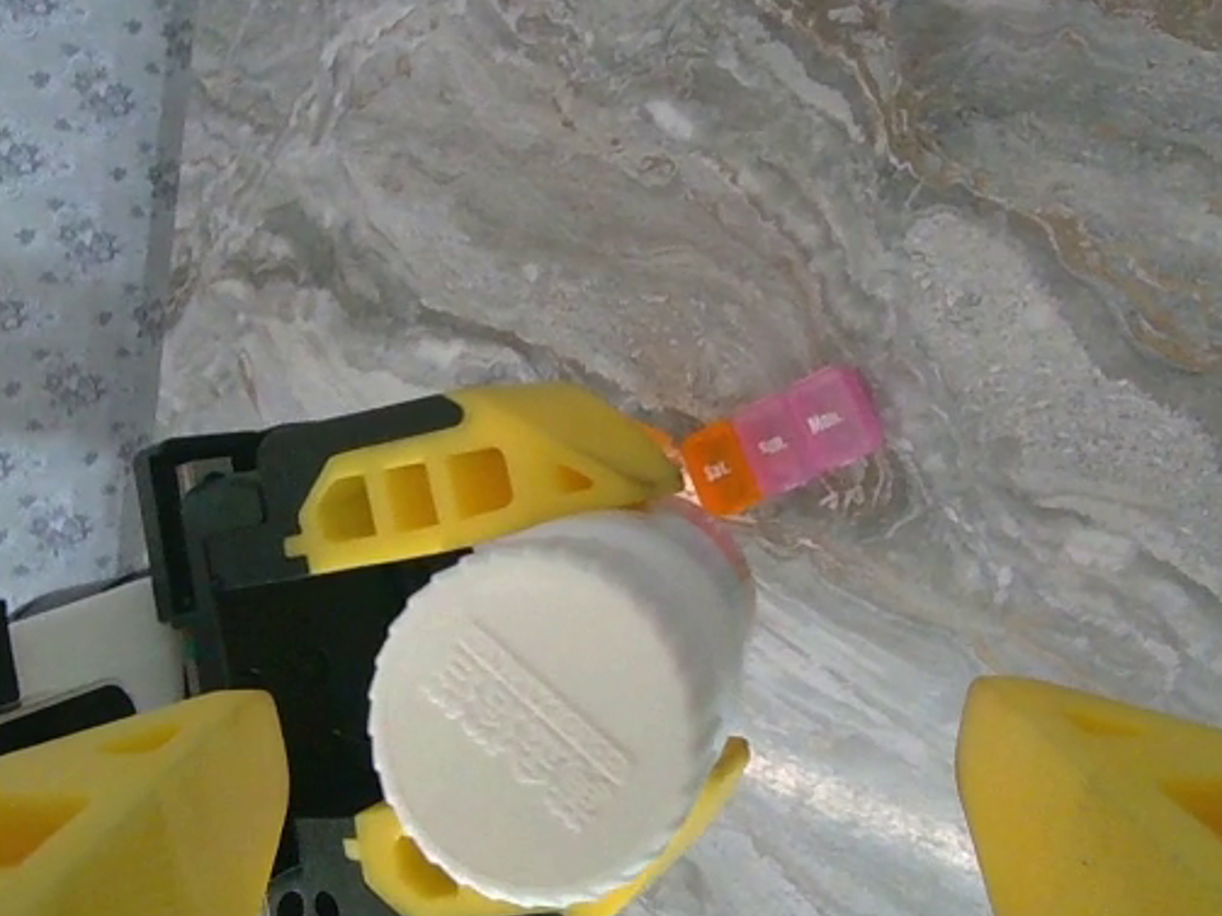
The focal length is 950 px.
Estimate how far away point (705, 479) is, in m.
0.436
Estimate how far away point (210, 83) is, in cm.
70.2
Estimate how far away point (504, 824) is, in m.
0.110
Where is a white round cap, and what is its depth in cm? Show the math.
Pixel: (550, 691)
Edge pixels: (377, 659), (723, 739)
Apparent size = √((723 − 377)² + (739 − 659)²) = 355 px
Physical size ≈ 4.3 cm
Depth = focal length × physical size ÷ apparent size = 950 × 4.3 ÷ 355 = 11.5 cm
